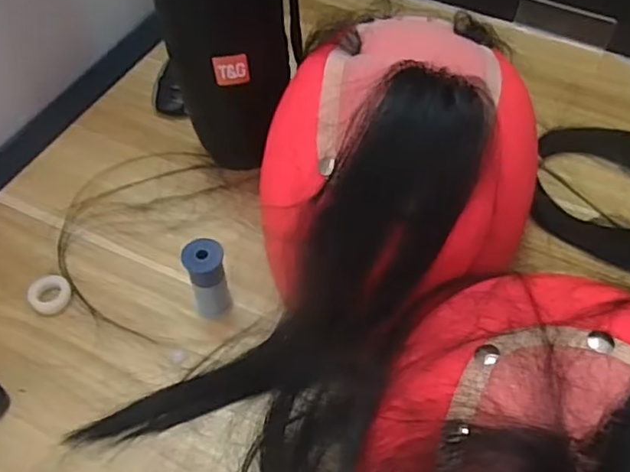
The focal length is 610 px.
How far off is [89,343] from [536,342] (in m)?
0.250

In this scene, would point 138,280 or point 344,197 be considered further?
point 138,280

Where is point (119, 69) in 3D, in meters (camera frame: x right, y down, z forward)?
(-0.156, -0.134, 0.499)

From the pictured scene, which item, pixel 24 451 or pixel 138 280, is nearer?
pixel 24 451

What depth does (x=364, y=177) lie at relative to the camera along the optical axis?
0.942ft

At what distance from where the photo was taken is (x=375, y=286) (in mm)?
295

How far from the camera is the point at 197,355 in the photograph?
1.137ft

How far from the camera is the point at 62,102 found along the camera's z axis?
18.86 inches

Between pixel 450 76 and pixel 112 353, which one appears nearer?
pixel 450 76

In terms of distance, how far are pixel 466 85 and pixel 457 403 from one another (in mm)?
159

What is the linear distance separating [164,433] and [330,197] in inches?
5.97

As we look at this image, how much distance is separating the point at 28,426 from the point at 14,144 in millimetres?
221

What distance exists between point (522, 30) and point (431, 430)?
419mm

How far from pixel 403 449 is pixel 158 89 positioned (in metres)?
0.343

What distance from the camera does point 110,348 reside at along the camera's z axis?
34.9 cm

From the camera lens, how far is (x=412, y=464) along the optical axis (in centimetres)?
21.3

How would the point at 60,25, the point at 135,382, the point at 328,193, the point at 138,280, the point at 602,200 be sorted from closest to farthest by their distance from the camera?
1. the point at 328,193
2. the point at 135,382
3. the point at 138,280
4. the point at 602,200
5. the point at 60,25

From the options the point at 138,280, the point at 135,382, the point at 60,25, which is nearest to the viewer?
the point at 135,382

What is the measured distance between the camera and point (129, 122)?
0.456 m

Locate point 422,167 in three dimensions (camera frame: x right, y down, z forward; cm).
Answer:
(5.2, -3.3, 29.0)

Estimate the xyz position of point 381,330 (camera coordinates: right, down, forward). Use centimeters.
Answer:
(3.3, 4.7, 29.7)

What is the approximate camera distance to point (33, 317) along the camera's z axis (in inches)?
14.26

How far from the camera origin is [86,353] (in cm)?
34.7
